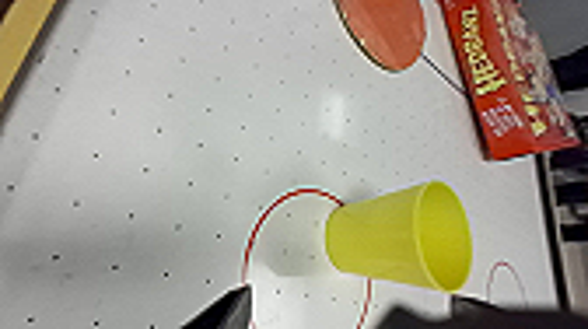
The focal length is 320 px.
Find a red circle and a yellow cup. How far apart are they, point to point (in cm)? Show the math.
Red circle: at (299, 190), depth: about 24.0 cm
Yellow cup: at (400, 239), depth: about 19.0 cm
Difference across the image: about 6.5 cm
Depth difference = 24.0 - 19.0 = 5.0 cm
Straight-line distance = sqrt(difference across the image^2 + depth difference^2) = sqrt(6.5^2 + 5.0^2) = 8.2 cm
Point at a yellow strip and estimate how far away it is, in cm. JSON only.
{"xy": [26, 15], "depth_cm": 14.0}
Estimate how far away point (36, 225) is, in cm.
14.2
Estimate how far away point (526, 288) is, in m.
0.472
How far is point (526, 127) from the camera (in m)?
0.426
